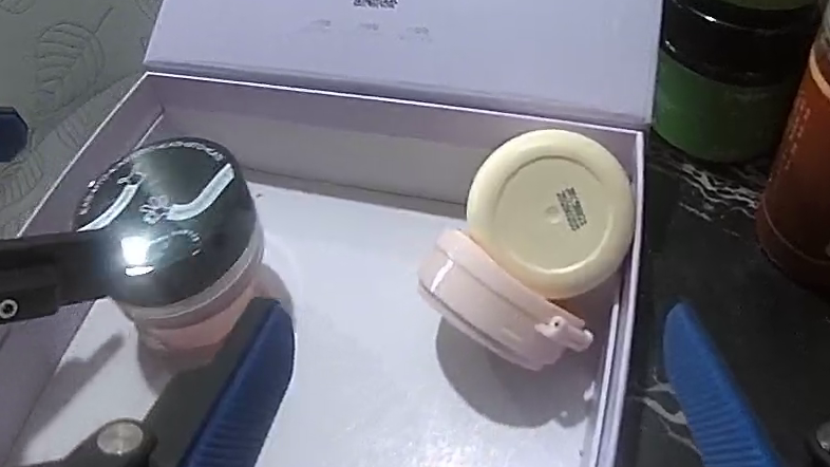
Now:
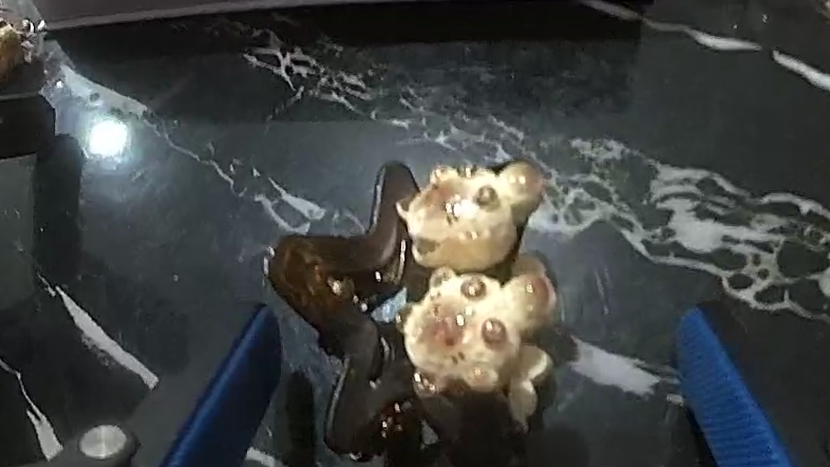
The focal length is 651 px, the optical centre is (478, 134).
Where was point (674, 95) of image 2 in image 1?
out of view
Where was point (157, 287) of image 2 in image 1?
out of view
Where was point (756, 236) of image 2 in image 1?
out of view
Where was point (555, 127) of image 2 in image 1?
out of view
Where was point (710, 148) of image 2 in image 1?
out of view
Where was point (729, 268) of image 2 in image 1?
out of view
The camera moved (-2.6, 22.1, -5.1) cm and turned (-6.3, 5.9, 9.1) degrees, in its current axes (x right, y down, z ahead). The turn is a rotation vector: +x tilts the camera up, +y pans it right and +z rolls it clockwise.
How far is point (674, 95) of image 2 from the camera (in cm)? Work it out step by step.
Match in image 1: out of view, so can't triangulate
Depth ≈ 16.7 cm
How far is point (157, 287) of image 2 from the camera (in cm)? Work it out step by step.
Match in image 1: out of view, so can't triangulate
Depth ≈ 14.3 cm
